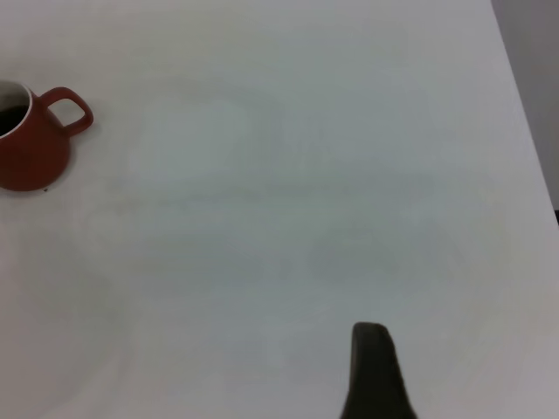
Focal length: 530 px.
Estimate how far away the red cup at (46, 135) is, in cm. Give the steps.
True span: about 9.9 cm
Edge pixels: (46, 92), (46, 186)
Span in pixels = 186 - 92 = 94 px
Depth = focal length * true span / span in pixels = 530 * 9.9 / 94 = 55.8 cm
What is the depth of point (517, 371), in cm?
46.7
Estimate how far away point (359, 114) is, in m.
0.61
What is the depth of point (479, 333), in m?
0.48
